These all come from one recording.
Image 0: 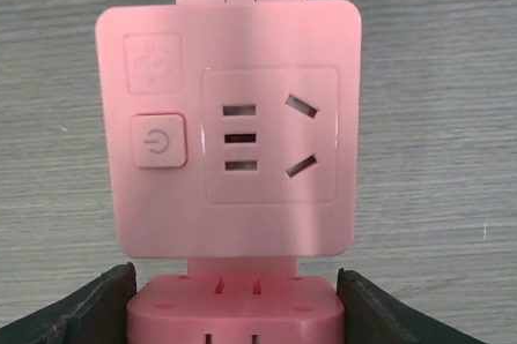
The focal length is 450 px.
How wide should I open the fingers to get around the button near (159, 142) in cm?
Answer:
That'd be about 1.3 cm.
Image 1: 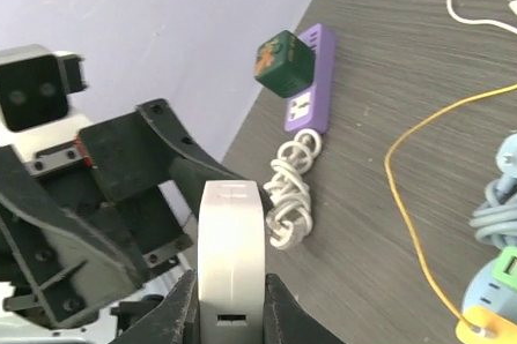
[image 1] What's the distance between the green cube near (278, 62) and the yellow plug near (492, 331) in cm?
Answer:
Approximately 39.3 cm.
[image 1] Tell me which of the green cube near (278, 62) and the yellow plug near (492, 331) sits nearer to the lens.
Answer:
The yellow plug, it seems.
